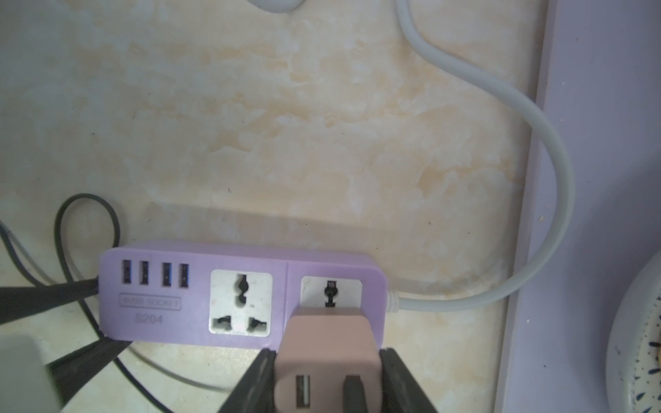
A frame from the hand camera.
Question: Pick the item nearer the photo's right edge: the pinkish plug cube near 327,343 or the lavender power strip near 160,322?
A. the lavender power strip B. the pinkish plug cube
Answer: B.

Question: Between the claim that the lavender power strip near 160,322 is further left than the pinkish plug cube near 327,343 and the claim that the pinkish plug cube near 327,343 is further left than the lavender power strip near 160,322, which is mistaken, the first claim or the second claim?
A. the second claim B. the first claim
Answer: A.

